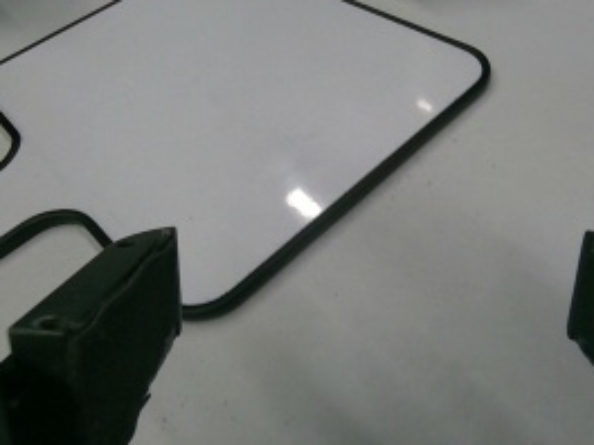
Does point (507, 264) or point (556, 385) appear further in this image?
point (507, 264)

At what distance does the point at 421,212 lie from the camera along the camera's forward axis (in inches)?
6.29

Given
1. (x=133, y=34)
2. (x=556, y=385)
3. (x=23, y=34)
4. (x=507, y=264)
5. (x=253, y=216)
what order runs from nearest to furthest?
(x=556, y=385)
(x=507, y=264)
(x=253, y=216)
(x=133, y=34)
(x=23, y=34)

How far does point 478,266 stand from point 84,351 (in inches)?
4.51

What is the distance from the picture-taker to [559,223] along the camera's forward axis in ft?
0.48

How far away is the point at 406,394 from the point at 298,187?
78mm

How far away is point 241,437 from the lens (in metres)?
0.13

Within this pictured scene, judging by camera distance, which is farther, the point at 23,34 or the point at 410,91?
the point at 23,34

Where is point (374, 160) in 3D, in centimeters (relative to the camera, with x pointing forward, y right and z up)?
(17.3, 2.8, 2.2)

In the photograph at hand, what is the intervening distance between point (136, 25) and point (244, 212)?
0.15 meters

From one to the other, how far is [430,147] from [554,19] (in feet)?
0.32

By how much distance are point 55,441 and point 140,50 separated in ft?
0.71

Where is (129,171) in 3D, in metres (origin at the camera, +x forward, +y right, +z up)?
(0.193, -0.064, 0.020)

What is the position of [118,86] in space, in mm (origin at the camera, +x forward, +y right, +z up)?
(229, -82, 63)

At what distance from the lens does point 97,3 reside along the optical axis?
0.29m

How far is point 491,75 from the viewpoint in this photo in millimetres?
194

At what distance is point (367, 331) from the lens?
0.454ft

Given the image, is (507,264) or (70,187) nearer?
(507,264)

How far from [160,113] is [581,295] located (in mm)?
176

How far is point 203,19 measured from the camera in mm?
254

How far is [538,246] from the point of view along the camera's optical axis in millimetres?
144

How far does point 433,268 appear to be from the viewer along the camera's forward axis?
14.6cm

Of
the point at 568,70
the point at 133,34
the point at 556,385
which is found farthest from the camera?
the point at 133,34
